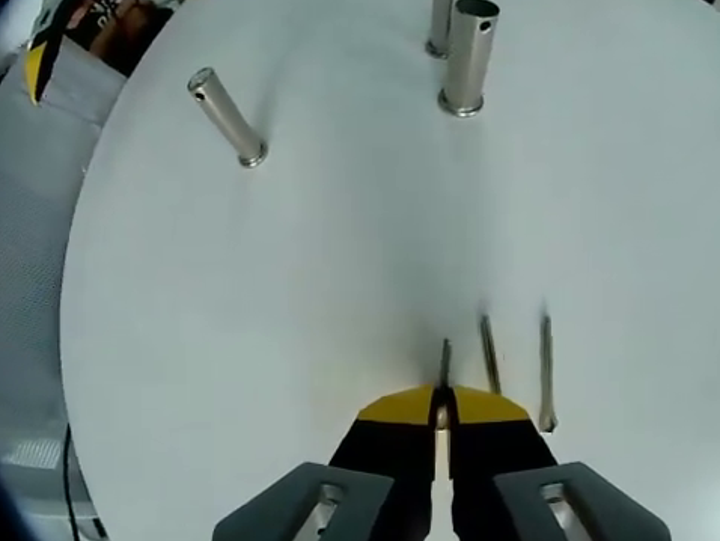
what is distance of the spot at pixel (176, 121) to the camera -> 0.192 metres
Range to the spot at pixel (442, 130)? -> 0.151 metres
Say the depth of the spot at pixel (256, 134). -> 0.171 metres
